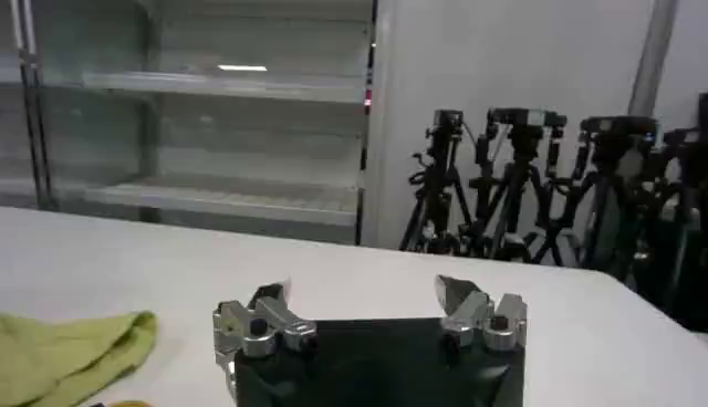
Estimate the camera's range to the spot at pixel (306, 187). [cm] 144.8 centimeters
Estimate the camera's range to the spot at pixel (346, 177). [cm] 143.4 centimeters
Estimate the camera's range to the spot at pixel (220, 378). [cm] 33.5 centimeters
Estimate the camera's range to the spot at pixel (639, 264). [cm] 112.5 centimeters
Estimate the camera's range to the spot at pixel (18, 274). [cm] 49.3 centimeters
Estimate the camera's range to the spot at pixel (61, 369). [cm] 31.8 centimeters
